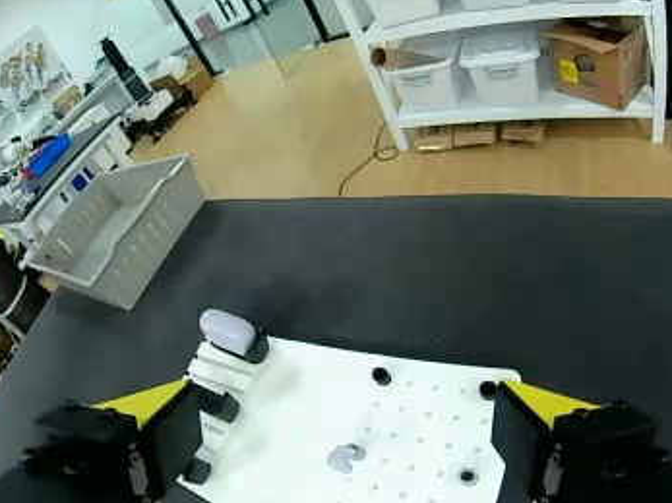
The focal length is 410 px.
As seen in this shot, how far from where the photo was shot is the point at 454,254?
350 millimetres

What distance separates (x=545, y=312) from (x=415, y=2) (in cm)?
135.0

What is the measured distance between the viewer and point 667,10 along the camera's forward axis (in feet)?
2.98

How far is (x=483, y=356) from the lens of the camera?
27.7cm

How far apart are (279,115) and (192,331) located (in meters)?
2.48

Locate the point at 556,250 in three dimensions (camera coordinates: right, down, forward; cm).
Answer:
(18.2, 0.0, 30.4)

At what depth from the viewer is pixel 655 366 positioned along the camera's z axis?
207mm

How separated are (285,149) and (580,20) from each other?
1678mm

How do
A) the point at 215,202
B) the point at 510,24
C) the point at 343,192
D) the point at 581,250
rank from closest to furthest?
the point at 581,250 → the point at 215,202 → the point at 510,24 → the point at 343,192

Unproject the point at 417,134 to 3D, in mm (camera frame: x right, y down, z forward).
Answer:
(370, -540, 1807)

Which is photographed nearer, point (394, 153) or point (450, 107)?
point (450, 107)

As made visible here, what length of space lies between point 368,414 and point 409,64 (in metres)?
1.54

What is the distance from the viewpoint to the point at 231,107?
3233 mm

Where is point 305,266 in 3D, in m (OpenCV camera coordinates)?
(-0.032, 0.015, 0.422)

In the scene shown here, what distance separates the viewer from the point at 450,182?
5.122 ft

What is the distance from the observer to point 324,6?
10.680ft

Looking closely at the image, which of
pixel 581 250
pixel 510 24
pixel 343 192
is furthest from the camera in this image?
pixel 343 192

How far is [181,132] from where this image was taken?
337.7 cm

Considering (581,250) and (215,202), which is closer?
(581,250)

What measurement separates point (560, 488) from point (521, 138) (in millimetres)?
1687

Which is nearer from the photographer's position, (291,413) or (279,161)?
(291,413)

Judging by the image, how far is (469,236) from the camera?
35.6 centimetres

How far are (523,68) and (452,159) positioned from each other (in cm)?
50.4
